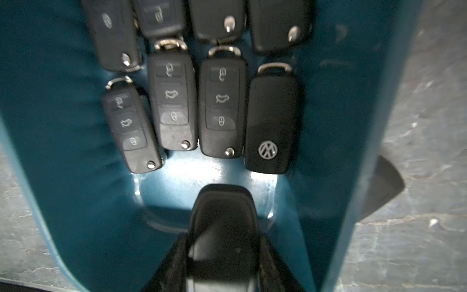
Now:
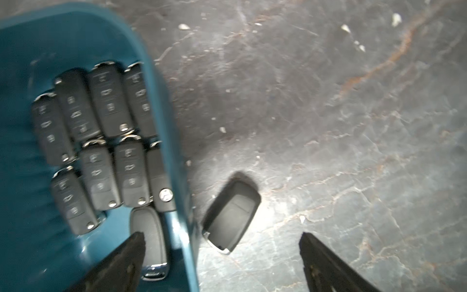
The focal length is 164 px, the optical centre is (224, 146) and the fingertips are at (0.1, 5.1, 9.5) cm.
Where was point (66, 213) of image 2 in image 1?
[123, 142]
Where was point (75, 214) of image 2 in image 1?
[134, 146]
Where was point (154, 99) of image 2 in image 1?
out of view
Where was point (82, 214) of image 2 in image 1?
[142, 149]
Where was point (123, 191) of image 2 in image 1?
[203, 132]
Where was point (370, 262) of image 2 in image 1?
out of view
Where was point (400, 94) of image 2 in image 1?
out of view
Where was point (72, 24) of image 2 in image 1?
out of view
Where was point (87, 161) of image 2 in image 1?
[160, 73]
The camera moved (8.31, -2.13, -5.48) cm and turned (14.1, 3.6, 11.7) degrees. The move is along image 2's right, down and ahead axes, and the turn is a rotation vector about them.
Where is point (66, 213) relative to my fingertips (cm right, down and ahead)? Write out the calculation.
In image 1: (123, 142)
Lens distortion: small
With the camera's turn undone = (123, 142) rotated by (-14.1, -3.6, -11.7) degrees = (109, 207)
Shift in x = 109 - 66 = 43 px
Pixels from centre = 109 - 224 = -115 px
Depth = (focal length * move right - pixels from centre * move ahead) / shift = (164 * 8.31 - (-115) * (-5.48)) / 43 = (1362.84 - 630.2) / 43 = 732.64 / 43 = 17.0 cm
Right of the camera ≈ -16.4 cm
Down from the camera ≈ 6.5 cm
From the fingertips = (right, down, depth) - fingertips = (-16.4, 6.5, 17.0) - (0.1, 5.1, 9.5) = (-16.5, 1.4, 7.5) cm
If I closed now, would that point be between the fingertips? no
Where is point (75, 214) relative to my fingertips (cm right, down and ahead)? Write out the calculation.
In image 1: (134, 146)
Lens distortion: small
With the camera's turn undone = (134, 146) rotated by (-14.1, -3.6, -11.7) degrees = (122, 209)
Shift in x = 122 - 75 = 47 px
Pixels from centre = 122 - 224 = -102 px
Depth = (focal length * move right - pixels from centre * move ahead) / shift = (164 * 8.31 - (-102) * (-5.48)) / 47 = (1362.84 - 558.96) / 47 = 803.88 / 47 = 17.1 cm
Right of the camera ≈ -15.6 cm
Down from the camera ≈ 6.6 cm
From the fingertips = (right, down, depth) - fingertips = (-15.6, 6.6, 17.1) - (0.1, 5.1, 9.5) = (-15.7, 1.5, 7.6) cm
If I closed now, would that point be between the fingertips? no
